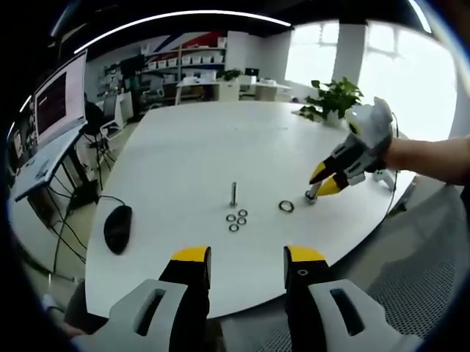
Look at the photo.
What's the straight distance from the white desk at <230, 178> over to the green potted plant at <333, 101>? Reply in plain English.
In the real scene, the white desk at <230, 178> and the green potted plant at <333, 101> are separated by 82 cm, point to point.
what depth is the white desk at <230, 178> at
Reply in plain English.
Relative to the camera, the white desk at <230, 178> sits at a depth of 40 cm.
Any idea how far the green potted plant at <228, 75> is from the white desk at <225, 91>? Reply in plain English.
A straight line from the green potted plant at <228, 75> to the white desk at <225, 91> would be 62 cm long.
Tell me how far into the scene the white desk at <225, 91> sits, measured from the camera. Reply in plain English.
The white desk at <225, 91> sits 264 cm from the camera.
